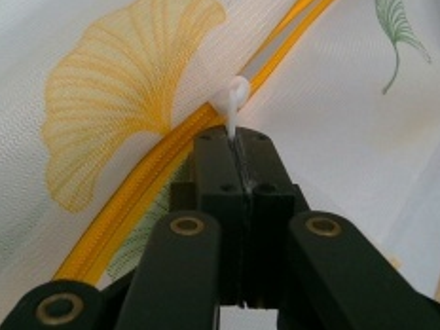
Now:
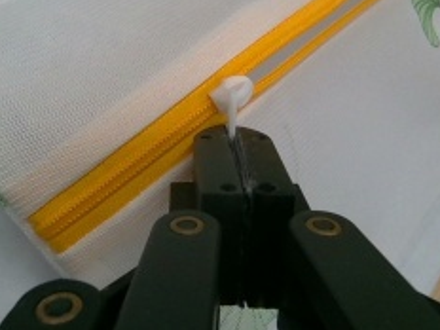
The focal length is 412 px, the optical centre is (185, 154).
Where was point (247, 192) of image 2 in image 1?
on the gripper
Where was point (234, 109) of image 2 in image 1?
moved
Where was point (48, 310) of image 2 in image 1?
on the gripper
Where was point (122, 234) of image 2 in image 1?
out of view
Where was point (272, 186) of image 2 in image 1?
on the gripper
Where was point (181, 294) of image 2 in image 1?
on the gripper
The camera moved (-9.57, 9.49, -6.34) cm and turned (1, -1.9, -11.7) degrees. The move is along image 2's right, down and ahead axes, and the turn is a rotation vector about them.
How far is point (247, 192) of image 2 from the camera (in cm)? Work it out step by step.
Match in image 1: it moves with the camera, so can't triangulate
Depth ≈ 8.4 cm
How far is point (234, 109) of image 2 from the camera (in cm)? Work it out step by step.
Match in image 1: it moved, so can't triangulate
Depth ≈ 12.2 cm
